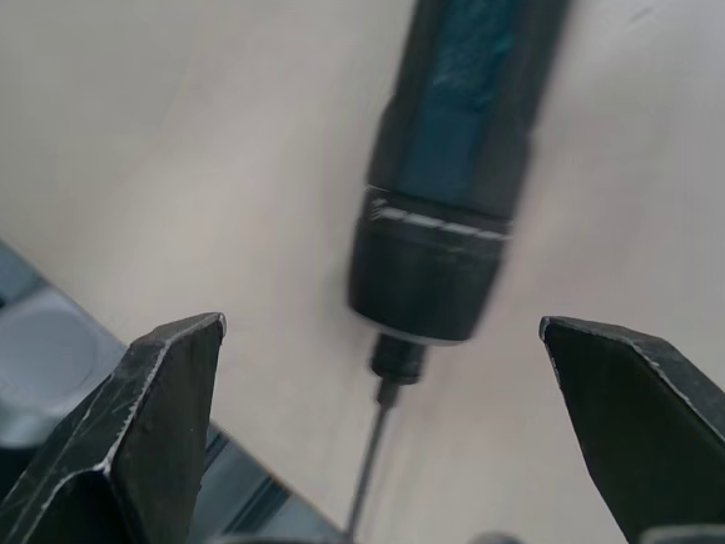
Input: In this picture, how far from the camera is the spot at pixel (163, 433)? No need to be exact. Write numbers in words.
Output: Sixty-nine millimetres
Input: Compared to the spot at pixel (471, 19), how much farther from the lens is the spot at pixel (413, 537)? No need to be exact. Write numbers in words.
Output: Fifty-eight millimetres
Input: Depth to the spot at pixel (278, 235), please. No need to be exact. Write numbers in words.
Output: One hundred fifty-four millimetres
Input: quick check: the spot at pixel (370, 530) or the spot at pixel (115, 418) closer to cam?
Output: The spot at pixel (115, 418)
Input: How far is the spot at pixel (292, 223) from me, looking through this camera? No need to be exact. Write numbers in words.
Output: One hundred fifty-two millimetres
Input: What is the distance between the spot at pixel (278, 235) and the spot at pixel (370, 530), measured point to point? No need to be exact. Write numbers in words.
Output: One hundred seven millimetres
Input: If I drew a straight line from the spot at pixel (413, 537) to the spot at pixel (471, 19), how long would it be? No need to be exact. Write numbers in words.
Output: One hundred fifty-nine millimetres
